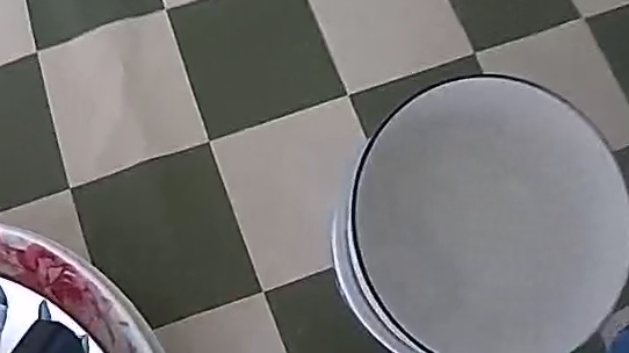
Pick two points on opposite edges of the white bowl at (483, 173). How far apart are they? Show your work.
Real span ≈ 11.2 cm
Opposite edges: (358, 159), (621, 291)
Span in pixels = √((621 - 358)² + (291 - 159)²) = 294 px
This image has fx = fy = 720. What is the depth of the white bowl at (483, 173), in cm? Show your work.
Distance from the camera = focal length · real span / span in pixels = 720 · 11.2 / 294 = 27.4 cm
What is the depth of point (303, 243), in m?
0.34
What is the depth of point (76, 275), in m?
0.28
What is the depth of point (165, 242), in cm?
32.7
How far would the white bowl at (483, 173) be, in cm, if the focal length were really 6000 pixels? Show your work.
Distance from the camera = focal length · real span / span in pixels = 6000 · 11.2 / 294 = 228.6 cm
